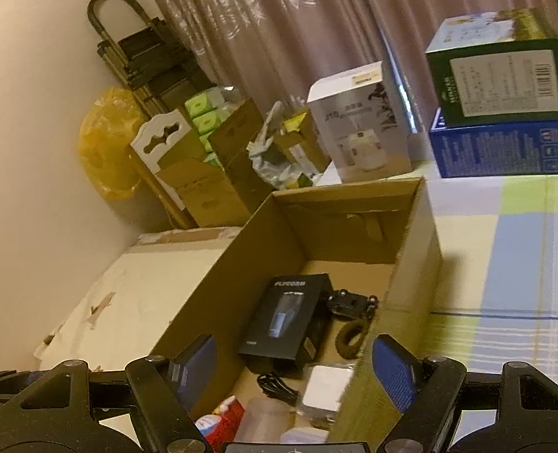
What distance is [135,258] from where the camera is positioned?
156.5 cm

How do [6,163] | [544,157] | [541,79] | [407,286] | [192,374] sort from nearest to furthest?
[192,374]
[407,286]
[541,79]
[544,157]
[6,163]

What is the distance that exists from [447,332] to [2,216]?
5.319 ft

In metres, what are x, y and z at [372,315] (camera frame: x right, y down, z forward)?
(0.108, 0.103, 0.414)

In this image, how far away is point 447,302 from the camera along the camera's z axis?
39.3 centimetres

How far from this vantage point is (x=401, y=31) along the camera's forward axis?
1.324 m

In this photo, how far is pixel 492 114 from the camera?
462 mm

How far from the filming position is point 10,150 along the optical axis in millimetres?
1260

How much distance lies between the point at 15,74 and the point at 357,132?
1.545 metres

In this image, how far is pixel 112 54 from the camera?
157.2 centimetres

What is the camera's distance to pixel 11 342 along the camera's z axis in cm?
124.0

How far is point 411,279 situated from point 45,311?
160.3 cm

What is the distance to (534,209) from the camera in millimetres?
427

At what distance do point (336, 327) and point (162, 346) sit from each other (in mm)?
208

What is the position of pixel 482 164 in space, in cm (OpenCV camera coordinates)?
(32.0, -10.3, 51.9)

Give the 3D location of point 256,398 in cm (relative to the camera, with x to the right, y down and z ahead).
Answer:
(-2.7, 19.5, 39.0)

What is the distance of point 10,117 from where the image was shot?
49.01 inches

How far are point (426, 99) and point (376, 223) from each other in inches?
50.77

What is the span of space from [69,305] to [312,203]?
4.786 ft

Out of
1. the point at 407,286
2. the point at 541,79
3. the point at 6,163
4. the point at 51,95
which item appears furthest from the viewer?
the point at 51,95

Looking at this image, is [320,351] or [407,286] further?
[320,351]

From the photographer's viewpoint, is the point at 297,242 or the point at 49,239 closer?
the point at 297,242

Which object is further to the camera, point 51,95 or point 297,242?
point 51,95
